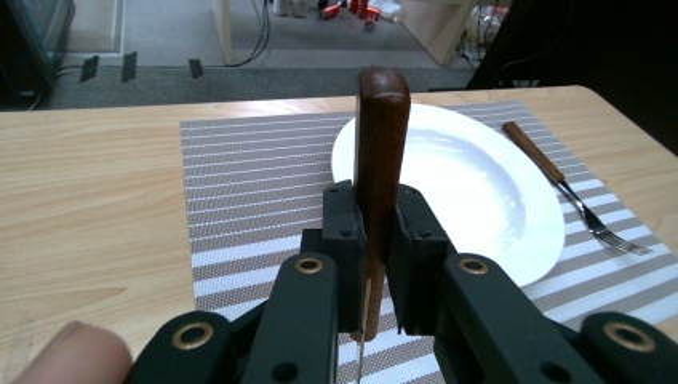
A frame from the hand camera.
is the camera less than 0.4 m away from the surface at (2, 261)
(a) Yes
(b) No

(a)

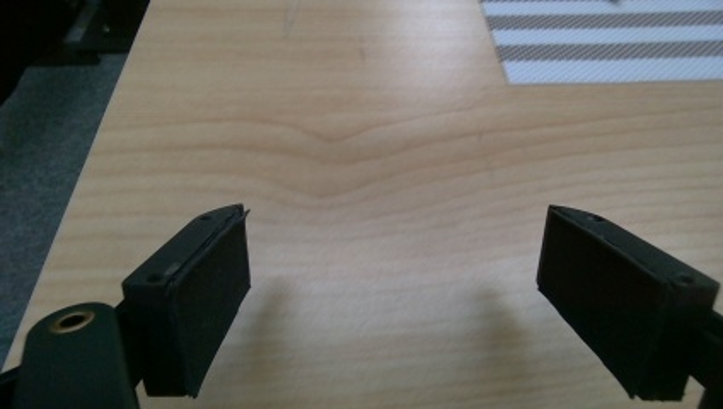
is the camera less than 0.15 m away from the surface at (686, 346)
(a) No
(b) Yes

(b)

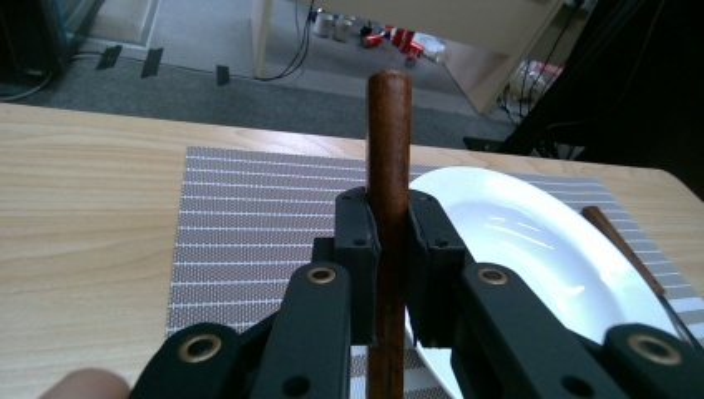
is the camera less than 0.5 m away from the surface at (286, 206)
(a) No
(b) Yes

(b)

